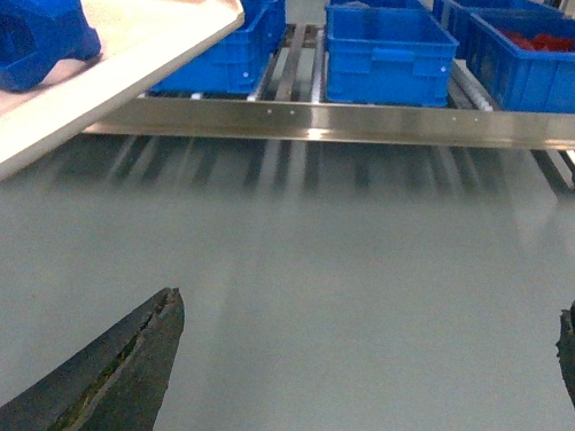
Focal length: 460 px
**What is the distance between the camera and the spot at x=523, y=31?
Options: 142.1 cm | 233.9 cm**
142.1 cm

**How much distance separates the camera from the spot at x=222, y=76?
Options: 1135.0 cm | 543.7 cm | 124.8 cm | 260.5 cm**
124.8 cm

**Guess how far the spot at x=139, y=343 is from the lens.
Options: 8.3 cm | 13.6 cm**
8.3 cm

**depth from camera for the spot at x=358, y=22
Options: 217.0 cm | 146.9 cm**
146.9 cm

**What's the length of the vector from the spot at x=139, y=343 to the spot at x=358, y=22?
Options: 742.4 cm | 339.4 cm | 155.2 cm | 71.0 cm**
155.2 cm

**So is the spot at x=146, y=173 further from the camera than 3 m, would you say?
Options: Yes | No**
No

